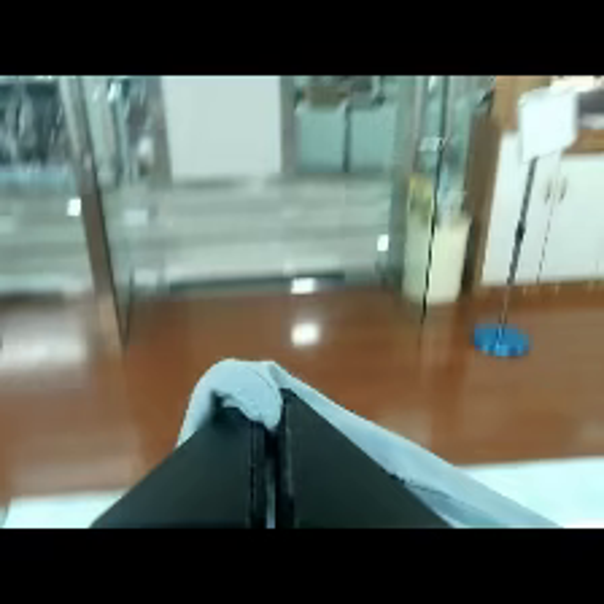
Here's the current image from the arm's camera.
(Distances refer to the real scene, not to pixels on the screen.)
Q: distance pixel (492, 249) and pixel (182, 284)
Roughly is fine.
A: approximately 0.9 m
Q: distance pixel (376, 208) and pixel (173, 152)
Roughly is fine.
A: approximately 0.6 m
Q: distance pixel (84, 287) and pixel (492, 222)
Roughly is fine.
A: approximately 1.1 m
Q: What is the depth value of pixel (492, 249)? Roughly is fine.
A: approximately 1.8 m
